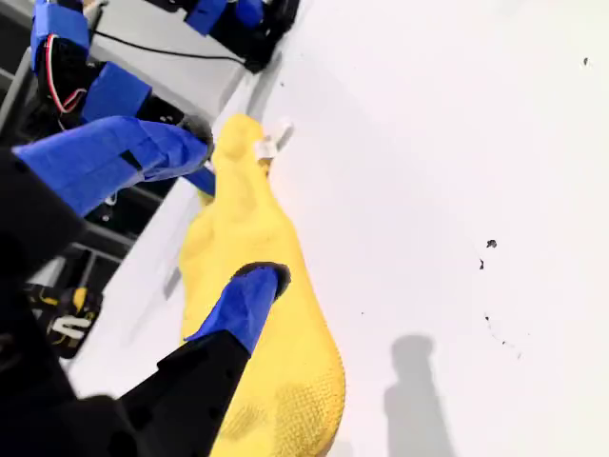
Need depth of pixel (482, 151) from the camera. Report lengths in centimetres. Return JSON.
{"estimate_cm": 18.0}
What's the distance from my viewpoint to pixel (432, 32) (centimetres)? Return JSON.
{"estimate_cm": 25.0}
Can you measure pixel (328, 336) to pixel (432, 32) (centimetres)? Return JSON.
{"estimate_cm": 18.2}
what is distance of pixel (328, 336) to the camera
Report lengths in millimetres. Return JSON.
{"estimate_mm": 209}
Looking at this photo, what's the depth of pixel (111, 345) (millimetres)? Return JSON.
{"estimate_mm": 603}
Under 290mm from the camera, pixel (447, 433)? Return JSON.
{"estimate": true}
